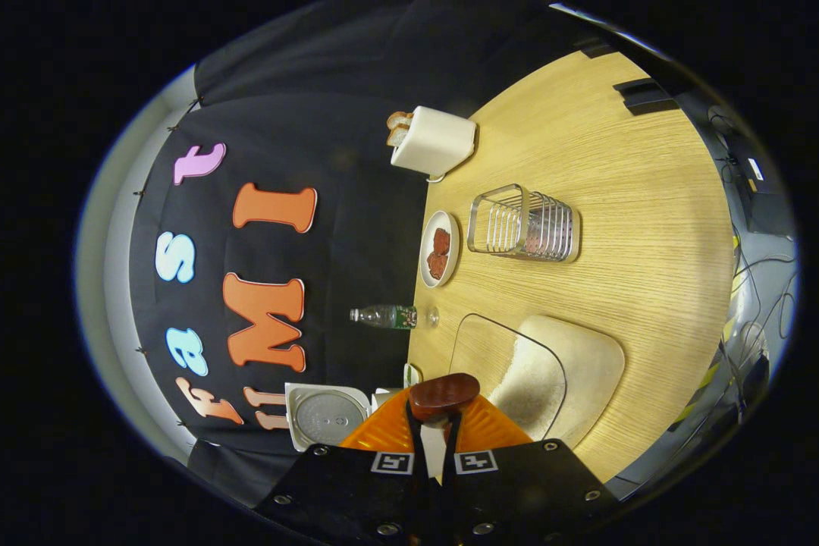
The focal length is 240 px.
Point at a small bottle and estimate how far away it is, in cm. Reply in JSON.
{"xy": [400, 317], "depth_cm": 56.2}
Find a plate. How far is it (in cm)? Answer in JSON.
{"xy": [440, 221], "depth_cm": 59.8}
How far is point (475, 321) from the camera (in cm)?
44.7
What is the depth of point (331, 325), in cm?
75.0
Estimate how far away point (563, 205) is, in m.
0.23
